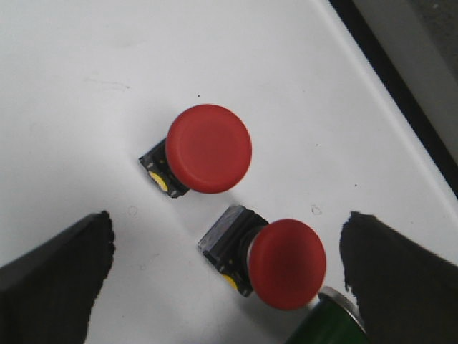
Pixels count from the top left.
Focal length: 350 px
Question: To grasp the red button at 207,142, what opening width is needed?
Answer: around 1.5 in

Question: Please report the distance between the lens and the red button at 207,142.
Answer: around 5.9 in

